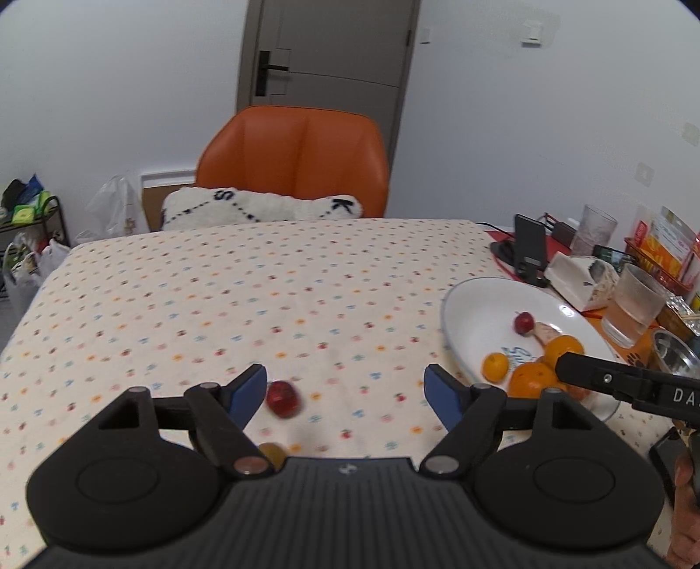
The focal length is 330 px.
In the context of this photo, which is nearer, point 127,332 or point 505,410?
point 505,410

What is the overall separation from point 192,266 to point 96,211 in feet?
4.029

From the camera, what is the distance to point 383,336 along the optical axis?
11.78 inches

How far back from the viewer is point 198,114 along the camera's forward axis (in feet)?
4.131

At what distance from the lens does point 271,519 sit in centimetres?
4.4

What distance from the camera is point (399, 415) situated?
0.749 feet

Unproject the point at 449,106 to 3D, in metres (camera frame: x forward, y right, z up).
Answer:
(1.228, 0.455, 0.829)

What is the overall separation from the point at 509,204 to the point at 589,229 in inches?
24.81

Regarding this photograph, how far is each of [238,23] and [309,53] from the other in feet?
1.276

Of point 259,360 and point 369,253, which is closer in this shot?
point 259,360

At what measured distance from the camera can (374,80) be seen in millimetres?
1438

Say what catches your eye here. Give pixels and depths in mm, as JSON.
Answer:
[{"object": "dotted counter", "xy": [219, 285], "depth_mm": 329}]

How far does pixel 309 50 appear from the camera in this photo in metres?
1.247

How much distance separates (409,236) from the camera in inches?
19.61

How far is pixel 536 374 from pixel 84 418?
13.79 inches

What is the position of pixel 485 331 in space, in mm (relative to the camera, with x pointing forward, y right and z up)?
(311, 141, -39)

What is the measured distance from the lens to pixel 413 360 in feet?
0.910
